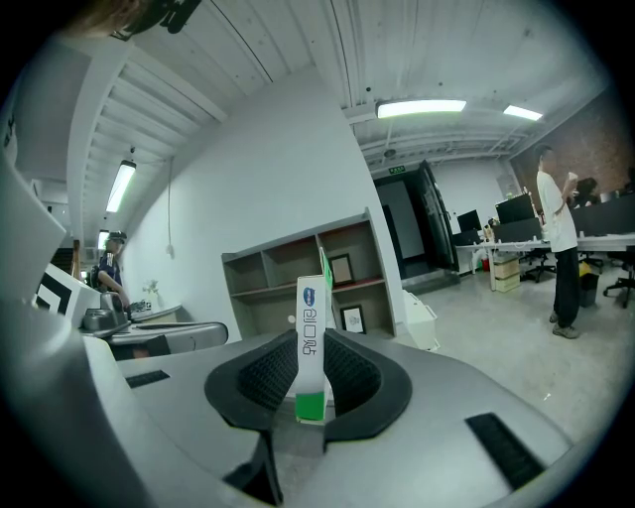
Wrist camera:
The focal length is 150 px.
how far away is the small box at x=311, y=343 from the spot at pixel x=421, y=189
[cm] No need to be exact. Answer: Estimated: 375 cm.
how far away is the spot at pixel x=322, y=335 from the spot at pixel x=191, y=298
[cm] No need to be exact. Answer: Estimated: 156 cm.
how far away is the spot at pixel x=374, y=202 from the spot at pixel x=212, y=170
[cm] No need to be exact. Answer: Estimated: 128 cm.
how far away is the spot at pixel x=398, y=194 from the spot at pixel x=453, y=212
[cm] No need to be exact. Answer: Estimated: 134 cm.
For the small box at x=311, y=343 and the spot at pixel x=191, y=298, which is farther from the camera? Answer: The spot at pixel x=191, y=298 is further.
